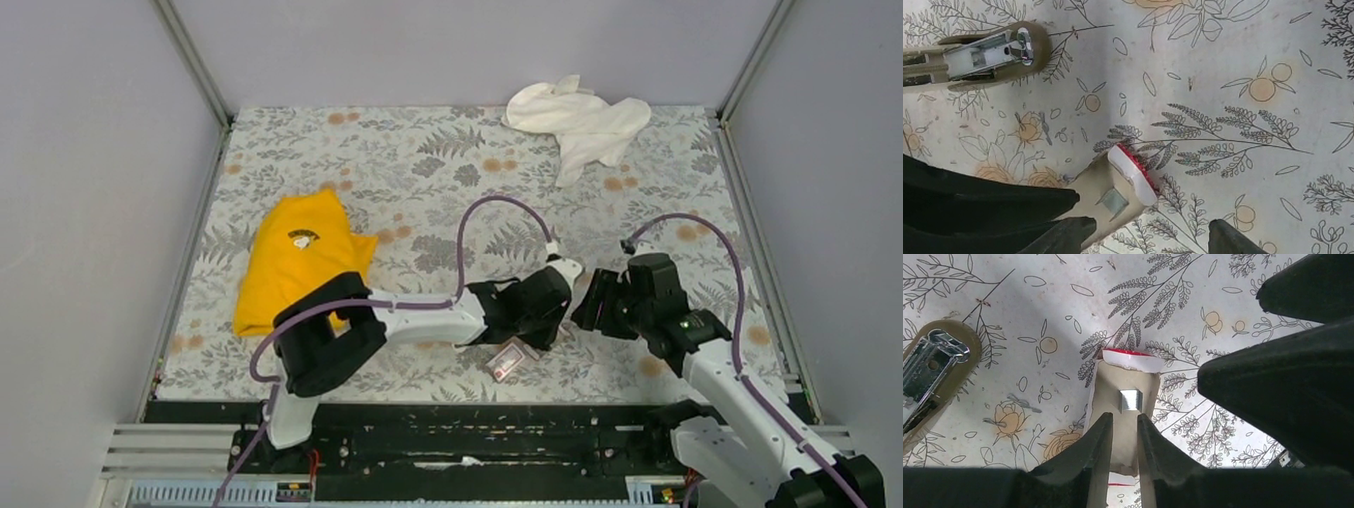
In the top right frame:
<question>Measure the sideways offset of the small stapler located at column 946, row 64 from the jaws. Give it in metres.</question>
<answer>0.113 metres left</answer>
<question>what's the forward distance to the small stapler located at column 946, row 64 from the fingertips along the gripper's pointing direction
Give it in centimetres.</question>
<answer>11.3 centimetres</answer>
